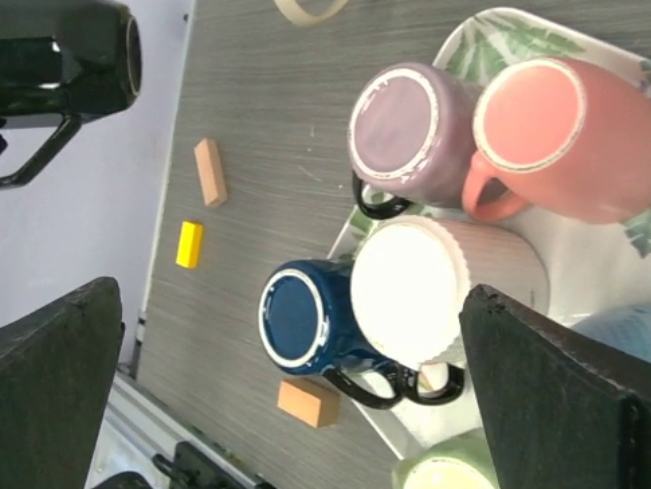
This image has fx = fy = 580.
If the arm adds an item to the left end of the row formed by the mug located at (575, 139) and the handle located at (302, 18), which one does it go next to, the mug or the handle? The handle
Placing cropped thumbnails of the mug and the handle side by side in their original left-to-right order, which would be at the left end, the handle or the mug? The handle
If they were exactly equal in size, which would fill more of the frame: the handle or the mug? The mug
